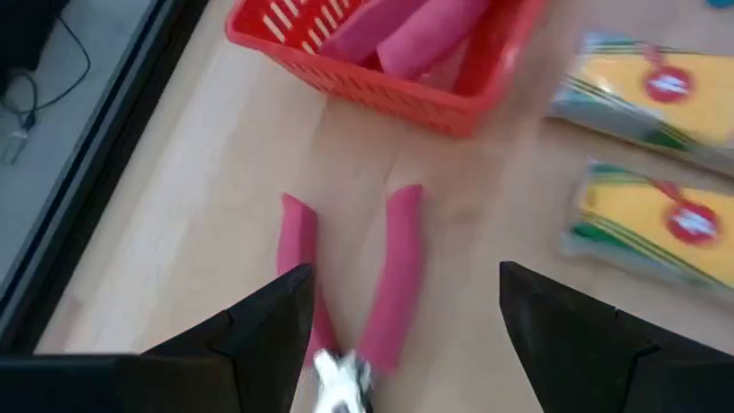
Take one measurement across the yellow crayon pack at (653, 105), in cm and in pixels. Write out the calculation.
True size ≈ 3.4 cm
Endpoints: (641, 143), (672, 48)
Apparent size = √((672 - 641)² + (143 - 48)²) = 100 px
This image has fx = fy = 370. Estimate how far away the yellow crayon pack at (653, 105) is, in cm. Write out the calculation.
Distance = focal length · true size / apparent size = 370 · 3.4 / 100 = 12.6 cm
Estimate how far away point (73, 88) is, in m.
1.593
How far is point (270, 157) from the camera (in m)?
0.195
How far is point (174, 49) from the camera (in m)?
0.231
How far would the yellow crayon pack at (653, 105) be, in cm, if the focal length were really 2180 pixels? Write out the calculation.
Distance = focal length · true size / apparent size = 2180 · 3.4 / 100 = 74.1 cm
